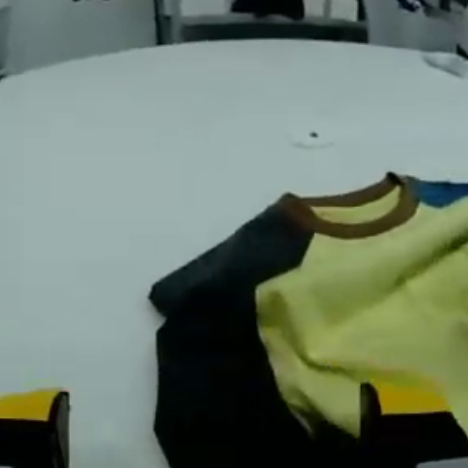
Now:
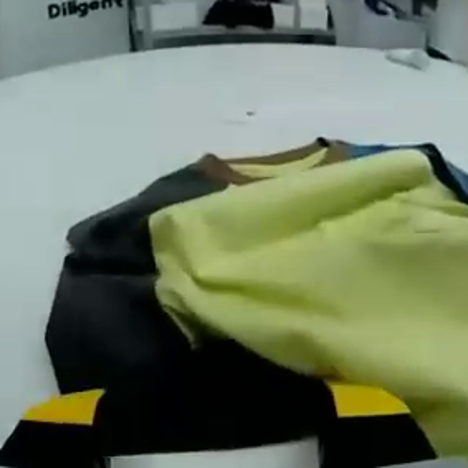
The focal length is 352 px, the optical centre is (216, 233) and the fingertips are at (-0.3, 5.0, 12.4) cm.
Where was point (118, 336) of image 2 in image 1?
[234, 425]
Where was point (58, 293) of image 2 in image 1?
[161, 372]
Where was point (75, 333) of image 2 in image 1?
[186, 422]
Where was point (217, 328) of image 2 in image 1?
[329, 414]
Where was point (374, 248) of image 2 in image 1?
[456, 315]
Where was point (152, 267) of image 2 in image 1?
[259, 345]
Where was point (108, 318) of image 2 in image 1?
[219, 405]
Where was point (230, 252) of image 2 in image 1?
[333, 326]
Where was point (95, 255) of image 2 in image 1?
[192, 326]
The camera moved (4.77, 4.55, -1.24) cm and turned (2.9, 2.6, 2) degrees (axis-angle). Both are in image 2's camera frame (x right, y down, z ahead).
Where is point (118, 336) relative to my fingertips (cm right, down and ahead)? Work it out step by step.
Match in image 1: (234, 425)
Lens distortion: too large to triangulate
Estimated depth ≈ 14.4 cm
Right of the camera ≈ -4.2 cm
Down from the camera ≈ 4.5 cm
From the fingertips = (right, down, depth) − fingertips = (-4.2, 4.5, 14.4) − (-0.3, 5.0, 12.4) = (-3.9, -0.5, 2.0) cm
Would closing now pinch that exact spot? no
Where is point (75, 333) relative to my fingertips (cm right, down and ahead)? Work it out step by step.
Match in image 1: (186, 422)
Lens distortion: too large to triangulate
Estimated depth ≈ 14.5 cm
Right of the camera ≈ -6.3 cm
Down from the camera ≈ 4.5 cm
From the fingertips = (right, down, depth) − fingertips = (-6.3, 4.5, 14.5) − (-0.3, 5.0, 12.4) = (-6.0, -0.5, 2.1) cm
Would closing now pinch that exact spot? no
